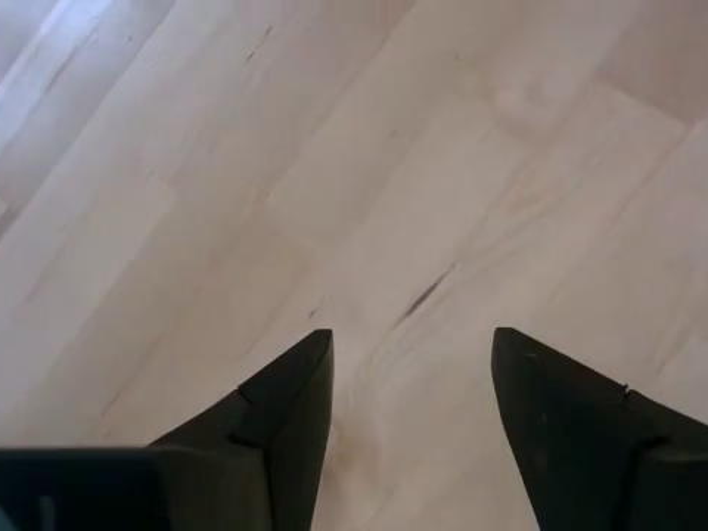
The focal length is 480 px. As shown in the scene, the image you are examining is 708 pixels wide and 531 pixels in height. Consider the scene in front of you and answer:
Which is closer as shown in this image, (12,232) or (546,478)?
(546,478)

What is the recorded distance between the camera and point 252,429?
0.202 ft

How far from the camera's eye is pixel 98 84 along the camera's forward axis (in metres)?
0.31

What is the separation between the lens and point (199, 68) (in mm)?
282

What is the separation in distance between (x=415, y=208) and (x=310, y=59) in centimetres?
10.5

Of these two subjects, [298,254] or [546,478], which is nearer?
[546,478]

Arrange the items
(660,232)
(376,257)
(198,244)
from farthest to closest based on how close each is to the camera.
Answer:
(198,244), (376,257), (660,232)

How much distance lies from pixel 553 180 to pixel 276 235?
13.3cm

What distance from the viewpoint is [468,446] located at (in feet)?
0.64

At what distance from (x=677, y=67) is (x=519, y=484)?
0.18m

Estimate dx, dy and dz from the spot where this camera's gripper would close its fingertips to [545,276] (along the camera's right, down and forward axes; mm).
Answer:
(67, -16, 88)

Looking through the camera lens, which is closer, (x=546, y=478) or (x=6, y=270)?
(x=546, y=478)

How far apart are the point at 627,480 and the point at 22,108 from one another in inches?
15.74

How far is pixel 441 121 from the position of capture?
0.739 ft

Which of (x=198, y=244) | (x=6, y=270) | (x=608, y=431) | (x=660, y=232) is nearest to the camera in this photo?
(x=608, y=431)

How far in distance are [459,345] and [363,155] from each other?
10.3cm

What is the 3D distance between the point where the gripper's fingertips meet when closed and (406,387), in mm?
104

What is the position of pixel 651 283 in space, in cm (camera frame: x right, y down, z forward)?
(11.6, 0.7, 18.3)

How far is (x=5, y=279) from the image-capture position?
30.3 centimetres

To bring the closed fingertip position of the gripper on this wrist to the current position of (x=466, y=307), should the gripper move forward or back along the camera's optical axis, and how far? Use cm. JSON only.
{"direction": "forward", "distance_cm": 9.6}

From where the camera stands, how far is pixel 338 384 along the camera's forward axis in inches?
8.57

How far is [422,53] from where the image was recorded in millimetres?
236

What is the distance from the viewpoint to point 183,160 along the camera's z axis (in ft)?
0.90

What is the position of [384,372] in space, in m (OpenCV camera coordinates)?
(0.013, 0.048, 0.212)

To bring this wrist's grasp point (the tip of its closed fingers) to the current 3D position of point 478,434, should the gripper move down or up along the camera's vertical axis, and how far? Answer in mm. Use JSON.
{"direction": "down", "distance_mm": 49}

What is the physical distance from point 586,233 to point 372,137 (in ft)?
0.35

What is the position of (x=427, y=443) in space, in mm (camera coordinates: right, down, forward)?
(31, 75, 200)
